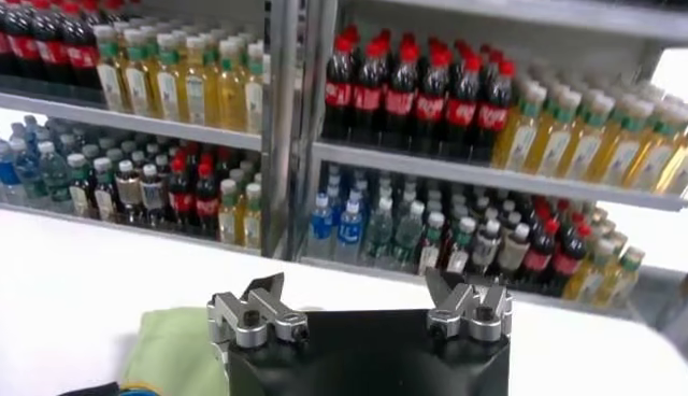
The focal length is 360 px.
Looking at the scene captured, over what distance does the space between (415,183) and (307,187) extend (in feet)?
1.04

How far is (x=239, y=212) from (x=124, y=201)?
0.33 meters

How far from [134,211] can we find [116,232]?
73.9cm

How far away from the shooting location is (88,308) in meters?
0.28

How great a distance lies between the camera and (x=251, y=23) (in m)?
1.07

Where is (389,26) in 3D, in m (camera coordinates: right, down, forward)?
(0.118, -0.501, 1.011)

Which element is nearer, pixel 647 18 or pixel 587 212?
pixel 647 18

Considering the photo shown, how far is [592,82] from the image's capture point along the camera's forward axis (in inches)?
35.67

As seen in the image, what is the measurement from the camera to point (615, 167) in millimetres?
800

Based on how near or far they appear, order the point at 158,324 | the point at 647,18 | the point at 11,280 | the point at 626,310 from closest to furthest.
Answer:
the point at 158,324
the point at 11,280
the point at 647,18
the point at 626,310

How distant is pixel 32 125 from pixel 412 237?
4.013ft

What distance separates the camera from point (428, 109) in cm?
79.4

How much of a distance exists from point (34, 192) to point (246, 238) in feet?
2.08

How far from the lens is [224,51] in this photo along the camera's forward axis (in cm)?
79.8

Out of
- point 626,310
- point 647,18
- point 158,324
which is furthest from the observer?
point 626,310

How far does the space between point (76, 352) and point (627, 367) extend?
429mm

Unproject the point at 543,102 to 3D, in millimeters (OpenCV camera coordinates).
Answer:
(439, -224, 796)

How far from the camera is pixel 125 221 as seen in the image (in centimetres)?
102.7

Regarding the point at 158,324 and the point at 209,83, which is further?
the point at 209,83

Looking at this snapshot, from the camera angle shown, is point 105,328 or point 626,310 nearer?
point 105,328

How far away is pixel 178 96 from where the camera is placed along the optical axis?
849 millimetres

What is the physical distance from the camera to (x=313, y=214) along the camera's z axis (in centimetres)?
92.8

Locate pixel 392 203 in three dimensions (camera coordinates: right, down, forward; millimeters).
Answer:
(121, 4, 971)
